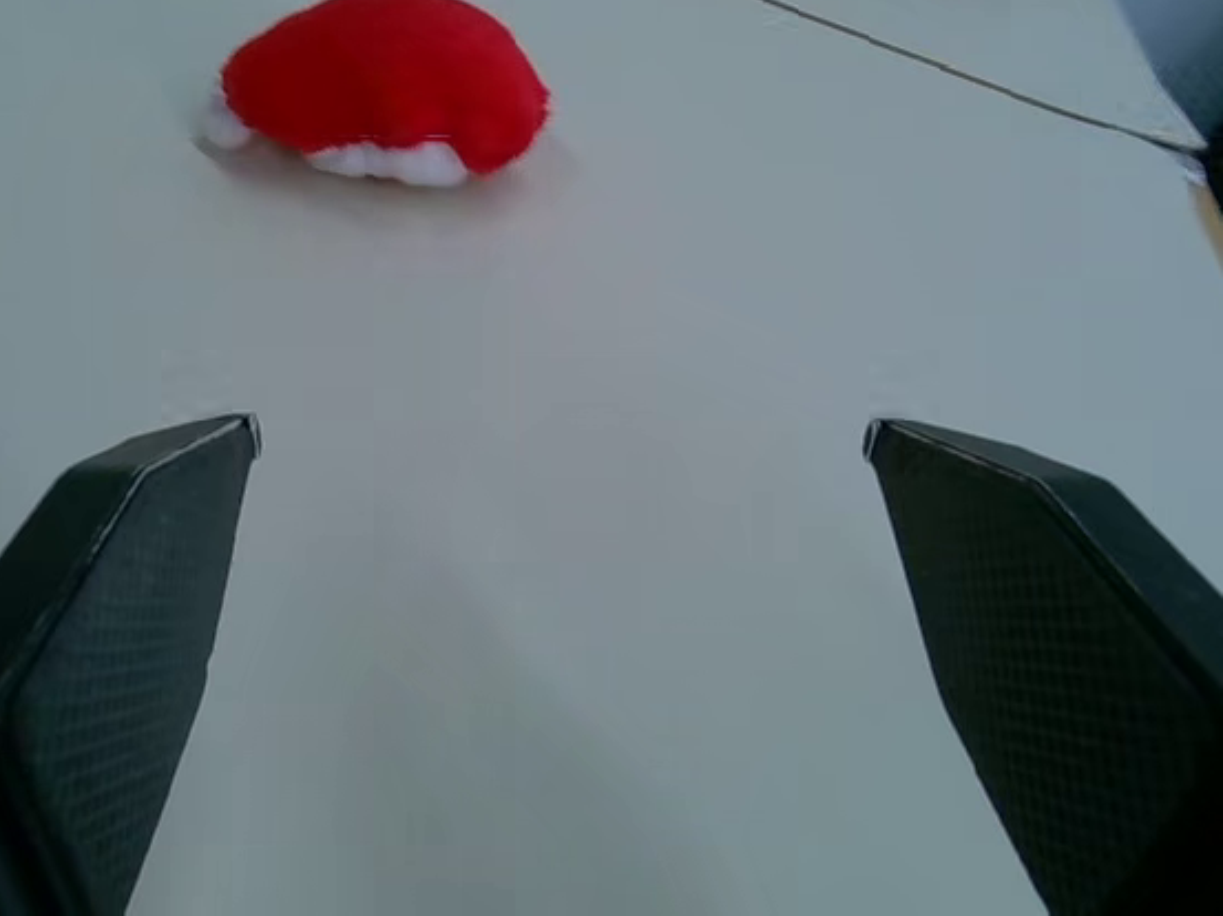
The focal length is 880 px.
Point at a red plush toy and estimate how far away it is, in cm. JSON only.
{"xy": [385, 82], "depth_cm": 20.5}
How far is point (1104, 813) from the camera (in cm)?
6.2
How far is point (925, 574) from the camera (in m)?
0.088
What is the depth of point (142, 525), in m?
0.071
